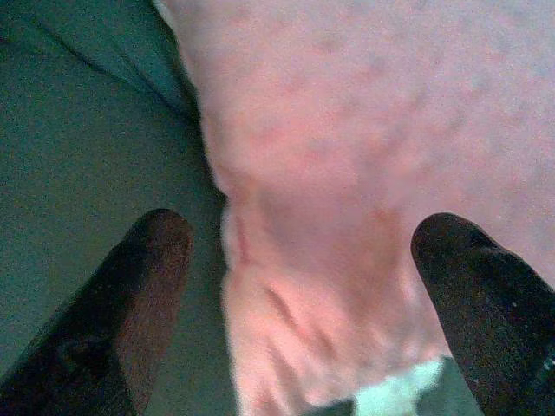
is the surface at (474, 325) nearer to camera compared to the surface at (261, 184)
Yes
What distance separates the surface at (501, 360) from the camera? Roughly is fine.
6 cm
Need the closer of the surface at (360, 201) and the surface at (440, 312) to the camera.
The surface at (440, 312)
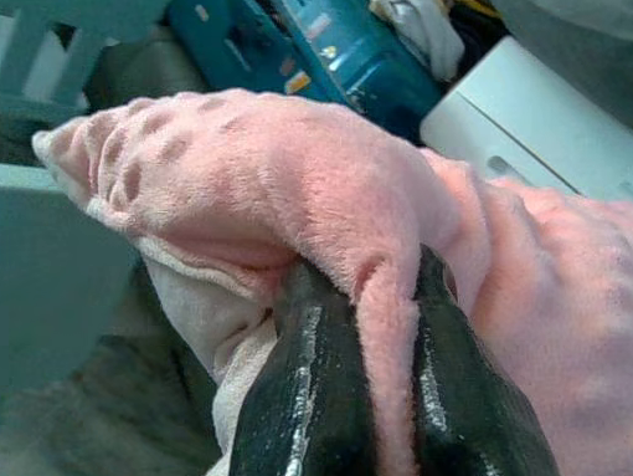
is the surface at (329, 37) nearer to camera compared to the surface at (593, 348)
No
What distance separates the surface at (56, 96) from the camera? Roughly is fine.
83 cm
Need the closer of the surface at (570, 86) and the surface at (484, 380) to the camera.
The surface at (484, 380)
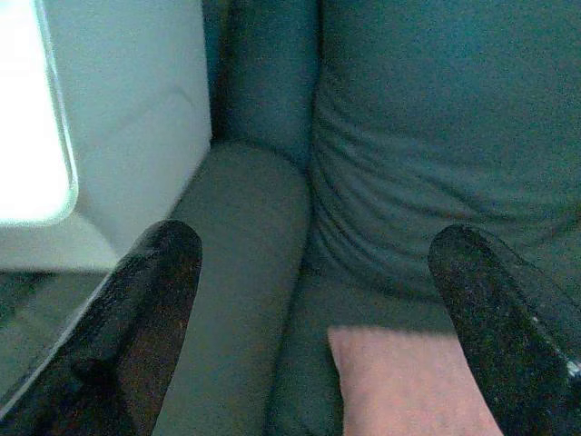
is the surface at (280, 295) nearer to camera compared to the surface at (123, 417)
No
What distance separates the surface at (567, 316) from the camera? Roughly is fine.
6 cm
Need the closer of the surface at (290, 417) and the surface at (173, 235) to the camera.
The surface at (173, 235)
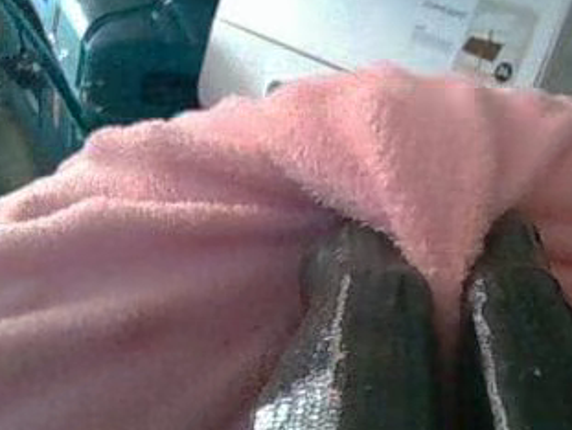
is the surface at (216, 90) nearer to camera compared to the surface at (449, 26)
No
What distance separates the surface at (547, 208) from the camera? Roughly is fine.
11 cm
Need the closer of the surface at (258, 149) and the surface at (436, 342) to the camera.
The surface at (436, 342)
